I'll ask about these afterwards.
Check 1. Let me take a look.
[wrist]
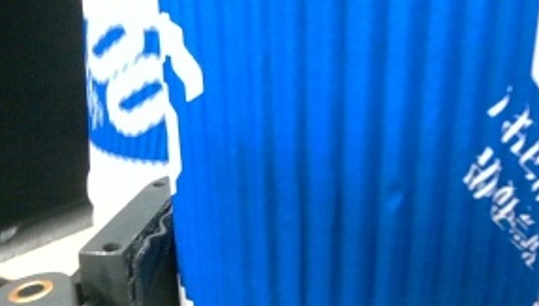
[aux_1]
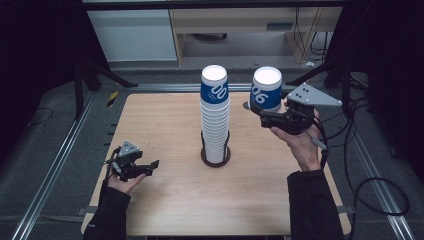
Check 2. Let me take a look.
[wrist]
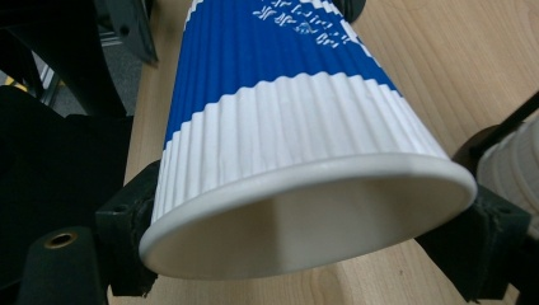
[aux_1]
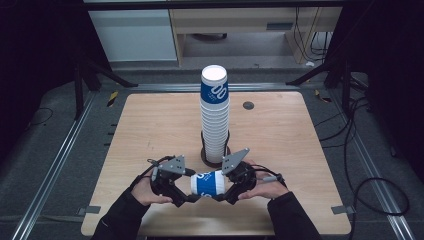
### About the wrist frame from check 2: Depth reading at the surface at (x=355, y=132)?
0.05 metres.

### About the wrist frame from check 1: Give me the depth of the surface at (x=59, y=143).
1.35 metres.

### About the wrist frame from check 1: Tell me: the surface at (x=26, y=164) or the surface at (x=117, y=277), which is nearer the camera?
The surface at (x=117, y=277).

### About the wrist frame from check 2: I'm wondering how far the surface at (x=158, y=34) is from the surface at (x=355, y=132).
0.28 metres.

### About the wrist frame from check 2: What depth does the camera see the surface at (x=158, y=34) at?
0.27 metres.

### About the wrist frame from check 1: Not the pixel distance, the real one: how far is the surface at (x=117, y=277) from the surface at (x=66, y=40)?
1.38 metres.

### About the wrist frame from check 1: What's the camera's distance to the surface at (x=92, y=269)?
0.07 metres.

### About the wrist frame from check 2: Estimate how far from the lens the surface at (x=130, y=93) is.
1.10 metres.

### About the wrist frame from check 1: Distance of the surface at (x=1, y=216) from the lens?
1.28 metres.

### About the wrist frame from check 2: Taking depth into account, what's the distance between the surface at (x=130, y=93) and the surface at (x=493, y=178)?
1.19 metres.

